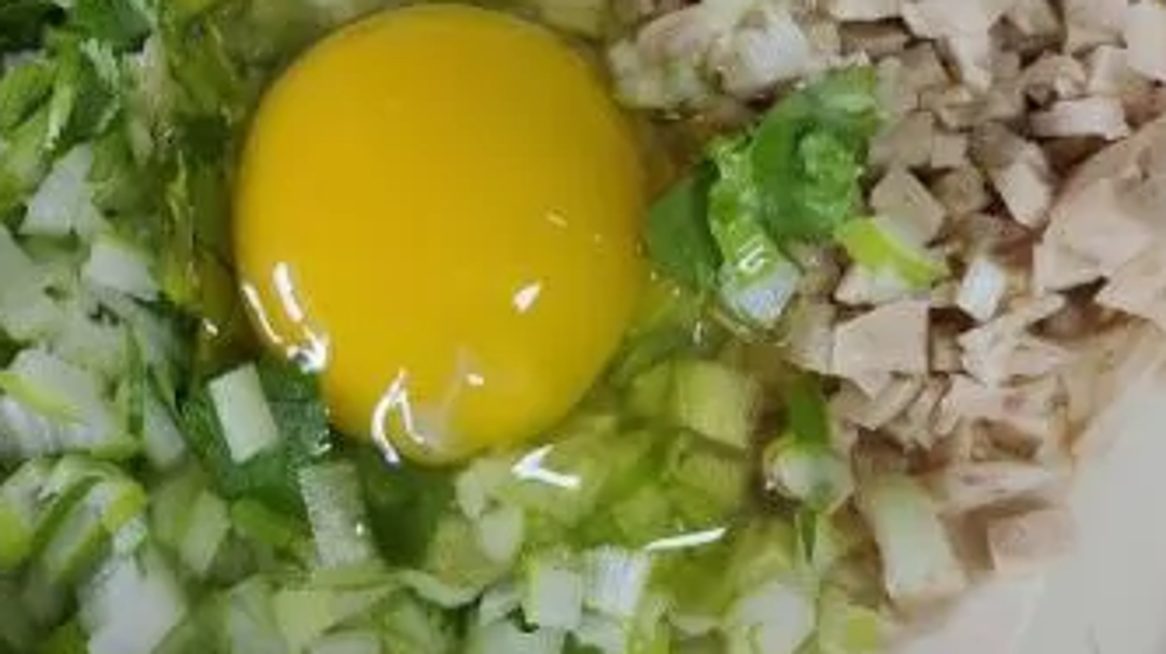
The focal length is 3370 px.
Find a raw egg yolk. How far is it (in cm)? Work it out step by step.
Position in the image: (442, 229)
Endpoints: (418, 8), (467, 456)
Size in the image = √((467 - 418)² + (456 - 8)²) = 451 px
Real size ≈ 4.2 cm
Depth = focal length · real size / size in the image = 3370 · 4.2 / 451 = 31.4 cm
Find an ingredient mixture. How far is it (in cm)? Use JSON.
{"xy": [523, 267], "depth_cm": 31.0}
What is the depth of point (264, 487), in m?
0.31
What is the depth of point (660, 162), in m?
0.32
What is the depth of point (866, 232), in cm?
30.2
